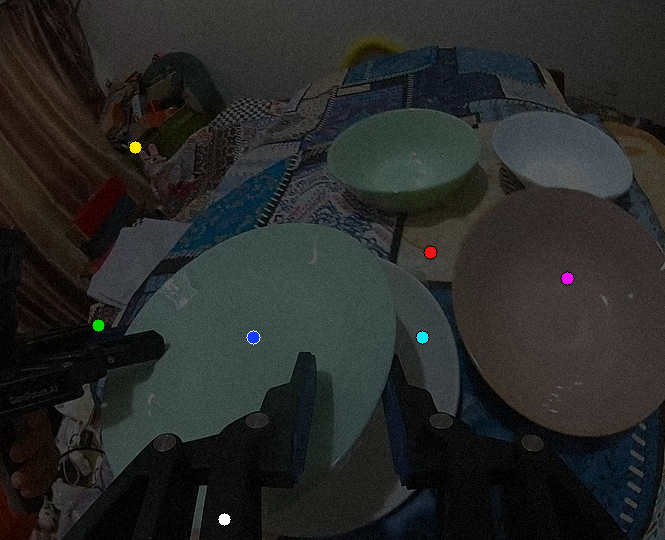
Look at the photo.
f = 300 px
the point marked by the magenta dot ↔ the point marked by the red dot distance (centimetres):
10.9
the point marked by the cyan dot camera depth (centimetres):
16.9
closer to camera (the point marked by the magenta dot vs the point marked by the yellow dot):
point marked by the magenta dot
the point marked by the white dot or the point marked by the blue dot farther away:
point marked by the blue dot
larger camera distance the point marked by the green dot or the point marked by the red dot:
point marked by the green dot
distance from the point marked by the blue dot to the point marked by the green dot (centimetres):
74.5
